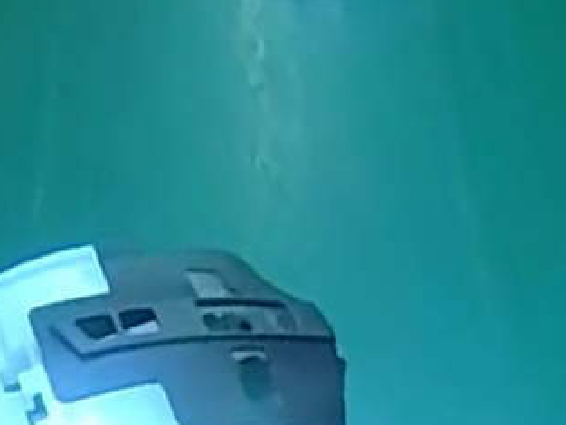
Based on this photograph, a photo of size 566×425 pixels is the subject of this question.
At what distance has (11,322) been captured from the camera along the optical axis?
0.890 feet

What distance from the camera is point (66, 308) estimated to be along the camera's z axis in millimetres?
271

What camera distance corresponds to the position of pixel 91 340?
263 millimetres

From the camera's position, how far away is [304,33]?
42.5 centimetres

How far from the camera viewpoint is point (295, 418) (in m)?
0.276

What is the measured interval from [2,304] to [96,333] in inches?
0.97

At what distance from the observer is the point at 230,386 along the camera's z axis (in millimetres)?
272

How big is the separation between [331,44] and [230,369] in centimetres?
17.3

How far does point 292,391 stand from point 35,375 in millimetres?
55

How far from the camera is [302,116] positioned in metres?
0.428

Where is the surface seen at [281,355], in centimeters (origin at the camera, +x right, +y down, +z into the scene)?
(0.0, 3.1, 28.2)

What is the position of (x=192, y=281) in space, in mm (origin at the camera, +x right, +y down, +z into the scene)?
(-20, 15, 288)

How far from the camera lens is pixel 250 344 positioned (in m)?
0.280

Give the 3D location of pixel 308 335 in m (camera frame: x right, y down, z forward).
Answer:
(0.005, 0.027, 0.286)

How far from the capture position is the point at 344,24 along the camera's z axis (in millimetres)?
415
